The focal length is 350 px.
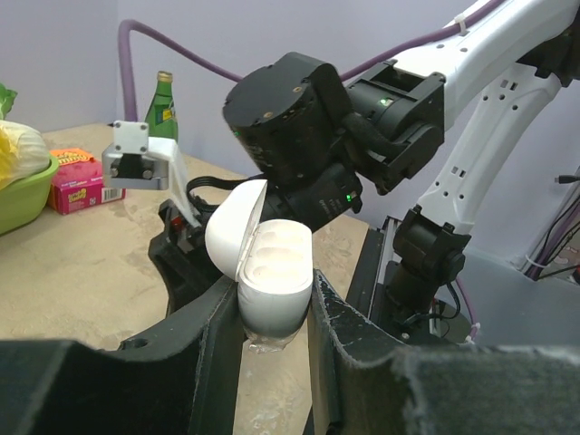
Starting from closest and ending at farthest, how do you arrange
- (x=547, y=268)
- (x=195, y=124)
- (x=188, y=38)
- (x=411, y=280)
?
(x=411, y=280)
(x=547, y=268)
(x=188, y=38)
(x=195, y=124)

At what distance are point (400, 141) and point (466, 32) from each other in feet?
0.407

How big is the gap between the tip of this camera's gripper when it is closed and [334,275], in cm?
42.1

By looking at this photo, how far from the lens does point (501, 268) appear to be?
70.5 cm

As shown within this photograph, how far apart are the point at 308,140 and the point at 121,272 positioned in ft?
1.134

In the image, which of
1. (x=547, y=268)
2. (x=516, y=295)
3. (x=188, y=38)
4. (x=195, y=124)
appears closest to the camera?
(x=516, y=295)

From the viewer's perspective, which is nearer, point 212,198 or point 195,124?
point 212,198

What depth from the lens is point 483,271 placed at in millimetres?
674

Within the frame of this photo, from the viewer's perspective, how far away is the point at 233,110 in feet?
0.688

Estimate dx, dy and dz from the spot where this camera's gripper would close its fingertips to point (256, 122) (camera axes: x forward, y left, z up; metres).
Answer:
(0.049, 0.013, 0.079)

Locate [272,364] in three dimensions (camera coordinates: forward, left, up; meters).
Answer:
(0.383, 0.026, -0.157)

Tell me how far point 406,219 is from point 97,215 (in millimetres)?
454

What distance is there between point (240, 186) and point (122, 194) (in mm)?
528

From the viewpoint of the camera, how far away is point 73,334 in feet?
1.156

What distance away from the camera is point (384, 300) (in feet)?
1.694

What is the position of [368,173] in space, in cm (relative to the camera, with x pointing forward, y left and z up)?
(26.6, -5.5, 3.5)

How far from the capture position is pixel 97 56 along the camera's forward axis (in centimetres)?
78.7

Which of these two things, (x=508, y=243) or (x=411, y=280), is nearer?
(x=411, y=280)

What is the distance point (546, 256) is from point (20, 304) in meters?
0.850

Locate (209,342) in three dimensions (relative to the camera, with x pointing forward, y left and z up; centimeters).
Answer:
(7.7, 1.9, -2.7)

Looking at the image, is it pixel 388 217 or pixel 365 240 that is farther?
pixel 388 217

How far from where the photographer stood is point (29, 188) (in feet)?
1.430

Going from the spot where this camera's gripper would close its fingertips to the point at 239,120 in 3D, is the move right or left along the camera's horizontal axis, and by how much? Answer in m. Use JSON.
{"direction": "left", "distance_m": 0.024}

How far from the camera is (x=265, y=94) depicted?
20.6 centimetres

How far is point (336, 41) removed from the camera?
0.672 meters

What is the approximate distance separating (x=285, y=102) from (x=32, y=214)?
17.57 inches

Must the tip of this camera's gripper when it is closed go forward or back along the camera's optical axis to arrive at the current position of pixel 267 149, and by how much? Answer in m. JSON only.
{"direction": "forward", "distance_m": 0.061}
